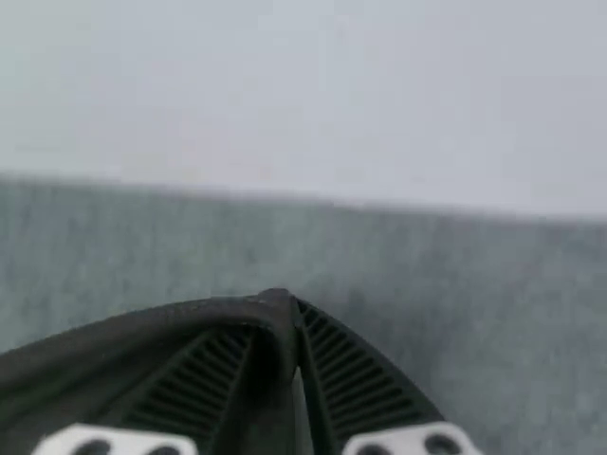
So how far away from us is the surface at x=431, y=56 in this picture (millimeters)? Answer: I'd say 289 mm.
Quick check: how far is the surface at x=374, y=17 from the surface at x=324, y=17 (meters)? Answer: Best guess: 0.032 m.
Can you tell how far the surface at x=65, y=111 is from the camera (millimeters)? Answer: The depth is 296 mm.
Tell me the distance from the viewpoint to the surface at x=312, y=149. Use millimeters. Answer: 310 mm.
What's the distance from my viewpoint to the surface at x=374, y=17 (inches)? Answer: That's 11.0 in.
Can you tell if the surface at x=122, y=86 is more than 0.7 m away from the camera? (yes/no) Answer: No
